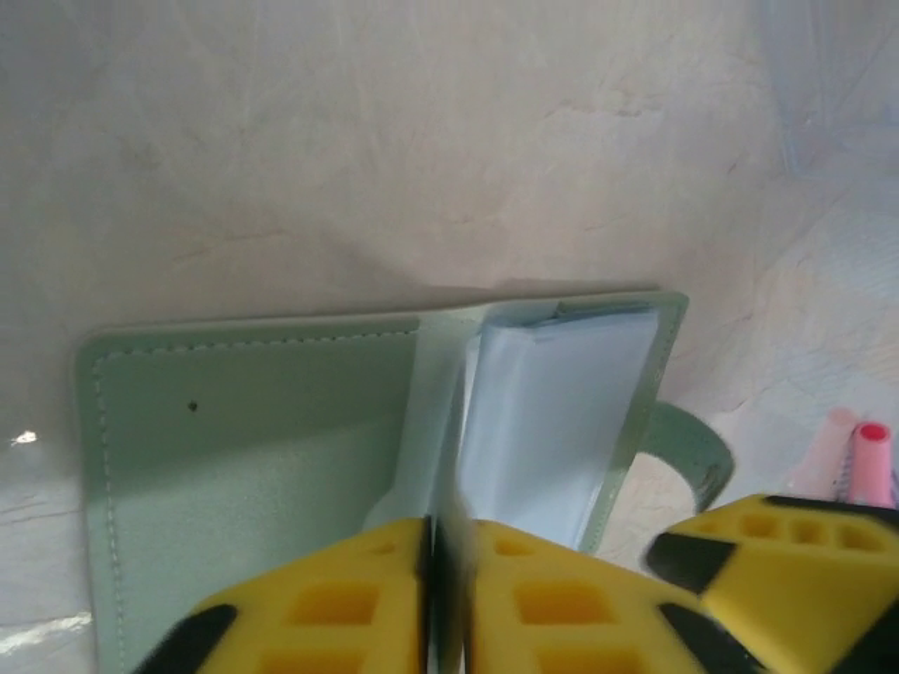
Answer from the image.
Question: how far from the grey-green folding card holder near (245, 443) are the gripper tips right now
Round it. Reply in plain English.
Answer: The gap from the gripper tips to the grey-green folding card holder is around 4cm.

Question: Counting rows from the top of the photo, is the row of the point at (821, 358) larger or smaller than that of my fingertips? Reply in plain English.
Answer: The row number is smaller for the point at (821, 358).

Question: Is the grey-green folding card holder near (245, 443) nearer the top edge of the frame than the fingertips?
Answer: Yes.

